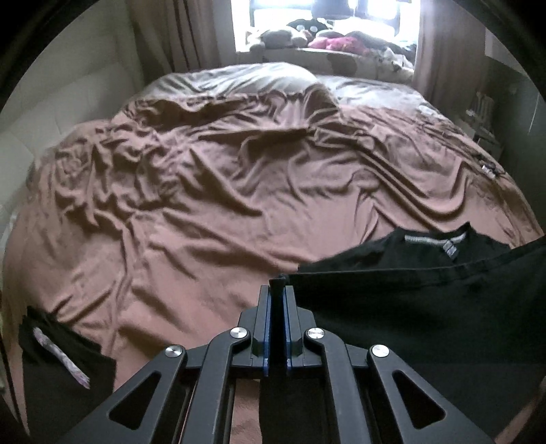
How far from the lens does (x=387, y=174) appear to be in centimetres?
35.0

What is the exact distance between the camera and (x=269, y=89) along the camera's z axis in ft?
1.86

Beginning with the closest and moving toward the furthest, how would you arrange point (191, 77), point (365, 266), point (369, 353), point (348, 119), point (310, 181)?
point (369, 353)
point (365, 266)
point (310, 181)
point (348, 119)
point (191, 77)

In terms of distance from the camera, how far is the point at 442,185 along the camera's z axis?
0.35 m

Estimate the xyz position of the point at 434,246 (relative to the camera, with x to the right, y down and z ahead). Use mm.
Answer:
(246, 15, 251)

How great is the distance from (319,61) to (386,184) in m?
1.15

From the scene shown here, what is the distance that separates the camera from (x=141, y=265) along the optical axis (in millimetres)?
271

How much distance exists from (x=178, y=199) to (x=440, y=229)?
47.7 centimetres

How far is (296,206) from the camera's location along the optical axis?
33.6cm

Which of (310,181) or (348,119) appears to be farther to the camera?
(348,119)

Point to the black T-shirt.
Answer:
(427, 294)

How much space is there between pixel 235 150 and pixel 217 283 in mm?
281

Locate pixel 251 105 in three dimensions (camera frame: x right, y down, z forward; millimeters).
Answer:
(-67, -397, 547)

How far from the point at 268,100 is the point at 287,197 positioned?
0.40 metres

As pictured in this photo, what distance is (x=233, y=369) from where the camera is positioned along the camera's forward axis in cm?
6.3

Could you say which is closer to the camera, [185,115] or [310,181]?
[310,181]

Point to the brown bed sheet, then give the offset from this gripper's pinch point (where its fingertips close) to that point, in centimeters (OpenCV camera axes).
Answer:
(205,191), offset (-12.2, -11.5, 22.6)

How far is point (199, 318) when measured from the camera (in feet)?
0.72

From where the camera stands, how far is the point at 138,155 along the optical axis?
0.39 metres
